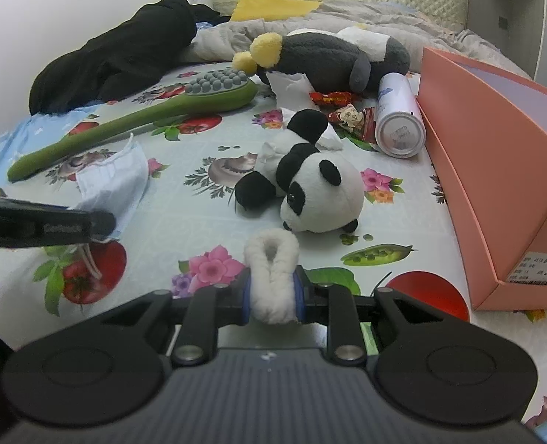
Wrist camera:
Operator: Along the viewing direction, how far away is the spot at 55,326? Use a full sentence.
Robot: Along the camera's viewing axis, the spot at 55,326 is 0.145 meters out.
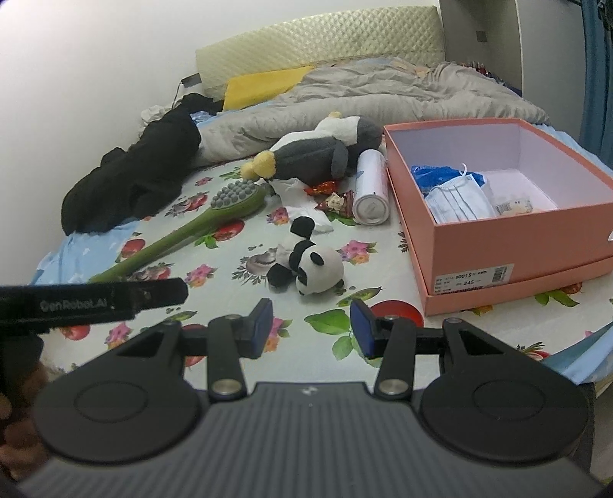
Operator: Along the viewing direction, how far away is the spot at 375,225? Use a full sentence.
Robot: Along the camera's viewing axis, the spot at 375,225 is 0.450 meters out.
